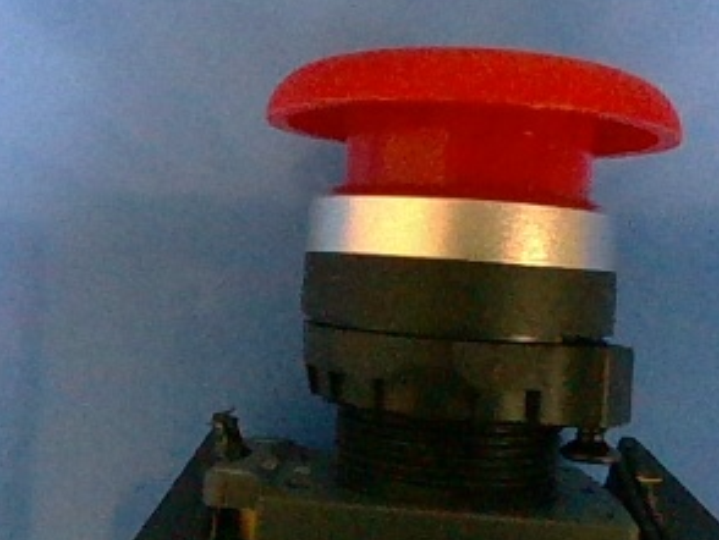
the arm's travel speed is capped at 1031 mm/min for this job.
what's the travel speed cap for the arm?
1031 mm/min

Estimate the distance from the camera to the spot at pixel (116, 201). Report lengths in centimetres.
11.5

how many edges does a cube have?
12 edges

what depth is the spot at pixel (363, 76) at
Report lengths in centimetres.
8.1

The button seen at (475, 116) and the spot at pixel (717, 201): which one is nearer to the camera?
button seen at (475, 116)

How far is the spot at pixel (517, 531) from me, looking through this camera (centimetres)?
7.7

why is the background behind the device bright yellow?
it isn't yellow, the background is blue.

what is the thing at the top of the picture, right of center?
it's the red mushroom-shaped head of a push button.

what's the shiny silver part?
a metal ring

